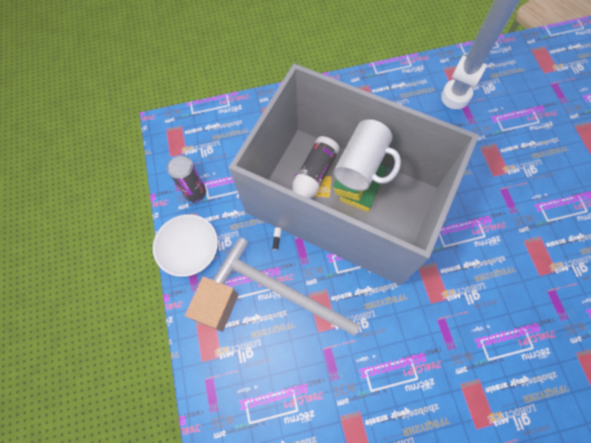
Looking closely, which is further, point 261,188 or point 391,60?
point 391,60

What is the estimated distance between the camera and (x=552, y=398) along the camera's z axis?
0.796m

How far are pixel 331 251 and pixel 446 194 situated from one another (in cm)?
27.3

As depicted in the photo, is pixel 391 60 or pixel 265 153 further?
pixel 391 60

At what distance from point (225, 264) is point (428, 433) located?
0.516 meters

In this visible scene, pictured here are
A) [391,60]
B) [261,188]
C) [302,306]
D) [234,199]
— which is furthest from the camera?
[391,60]

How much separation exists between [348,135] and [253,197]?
0.908 ft

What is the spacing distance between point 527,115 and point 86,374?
5.990 feet

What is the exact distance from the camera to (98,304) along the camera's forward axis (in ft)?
5.918

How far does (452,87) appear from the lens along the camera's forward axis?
100.0 centimetres

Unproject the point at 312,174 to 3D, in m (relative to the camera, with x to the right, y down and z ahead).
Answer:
(0.038, -0.103, 0.910)

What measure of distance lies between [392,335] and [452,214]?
308 mm

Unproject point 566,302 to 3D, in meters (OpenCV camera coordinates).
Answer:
(0.565, 0.168, 0.859)

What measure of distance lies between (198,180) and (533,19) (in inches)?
64.41

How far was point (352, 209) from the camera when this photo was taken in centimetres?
94.2

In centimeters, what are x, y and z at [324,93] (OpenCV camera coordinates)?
(6.0, -26.2, 84.5)

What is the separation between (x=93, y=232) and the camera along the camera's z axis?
1924 mm

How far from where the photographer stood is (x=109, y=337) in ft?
5.750

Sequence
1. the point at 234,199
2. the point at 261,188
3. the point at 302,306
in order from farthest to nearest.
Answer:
the point at 234,199
the point at 302,306
the point at 261,188

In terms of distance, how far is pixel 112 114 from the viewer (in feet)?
7.062

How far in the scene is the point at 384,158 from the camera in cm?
95.0

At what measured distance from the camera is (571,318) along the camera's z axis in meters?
0.847
